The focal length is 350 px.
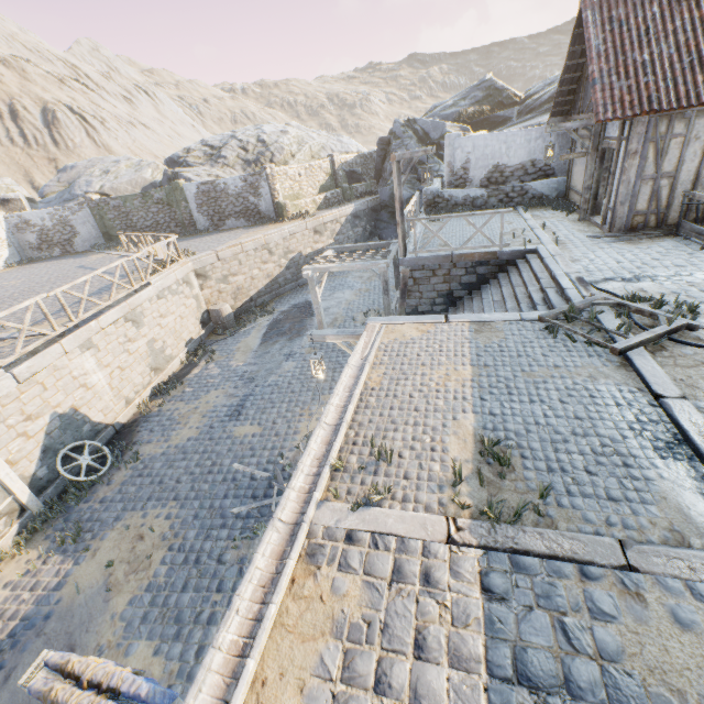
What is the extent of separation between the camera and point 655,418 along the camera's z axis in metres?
4.21

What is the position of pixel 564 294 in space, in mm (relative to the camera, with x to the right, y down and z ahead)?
(4552, -1235, 7527)

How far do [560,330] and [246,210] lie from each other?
70.8 feet

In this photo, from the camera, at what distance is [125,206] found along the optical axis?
23.3 meters

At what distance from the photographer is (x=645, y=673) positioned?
2.33 metres

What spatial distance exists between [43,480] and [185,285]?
9105mm

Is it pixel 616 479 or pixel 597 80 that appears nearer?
pixel 616 479

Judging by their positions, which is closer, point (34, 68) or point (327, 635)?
point (327, 635)

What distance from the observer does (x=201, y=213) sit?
76.1 ft

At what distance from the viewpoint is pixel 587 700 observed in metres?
2.27

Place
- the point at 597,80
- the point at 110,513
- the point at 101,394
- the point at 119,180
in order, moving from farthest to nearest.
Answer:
1. the point at 119,180
2. the point at 101,394
3. the point at 597,80
4. the point at 110,513

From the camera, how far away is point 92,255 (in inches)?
871

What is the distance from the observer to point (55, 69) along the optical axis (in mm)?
58812

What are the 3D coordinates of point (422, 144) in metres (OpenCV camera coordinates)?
(4.92, -14.38, 24.41)

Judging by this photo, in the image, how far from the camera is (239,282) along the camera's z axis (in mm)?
18125

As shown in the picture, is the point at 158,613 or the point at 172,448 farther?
the point at 172,448

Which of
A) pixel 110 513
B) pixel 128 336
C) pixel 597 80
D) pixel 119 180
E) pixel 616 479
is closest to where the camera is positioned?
pixel 616 479

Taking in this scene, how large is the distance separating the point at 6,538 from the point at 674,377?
1300cm

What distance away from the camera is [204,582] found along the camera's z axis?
6617 millimetres

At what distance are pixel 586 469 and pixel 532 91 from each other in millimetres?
33977

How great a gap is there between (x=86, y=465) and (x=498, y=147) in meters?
19.0

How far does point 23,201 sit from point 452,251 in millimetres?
29991

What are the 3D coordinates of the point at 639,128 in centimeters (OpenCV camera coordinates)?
(721, -561, 882)
